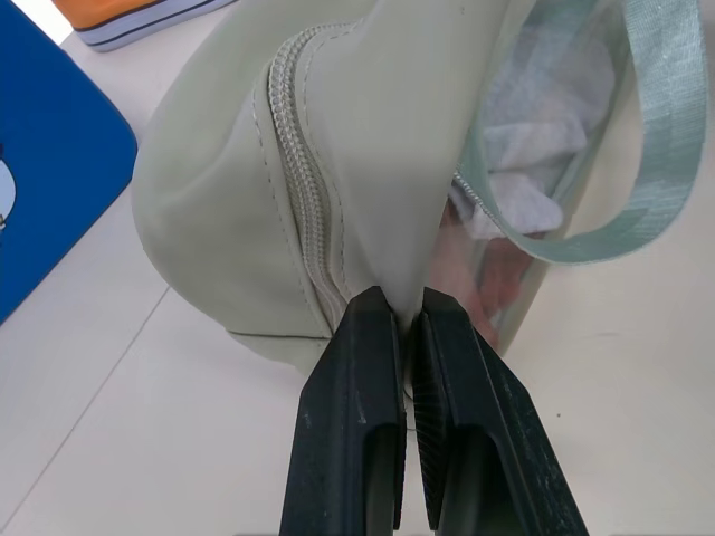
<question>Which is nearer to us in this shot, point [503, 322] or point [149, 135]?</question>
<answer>point [149, 135]</answer>
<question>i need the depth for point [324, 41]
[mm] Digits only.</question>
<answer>91</answer>
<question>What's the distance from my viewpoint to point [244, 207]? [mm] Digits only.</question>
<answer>104</answer>
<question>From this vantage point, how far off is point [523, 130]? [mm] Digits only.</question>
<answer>217</answer>
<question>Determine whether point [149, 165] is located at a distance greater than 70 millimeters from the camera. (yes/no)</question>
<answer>Yes</answer>
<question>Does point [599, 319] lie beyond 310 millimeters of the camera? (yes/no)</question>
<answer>No</answer>
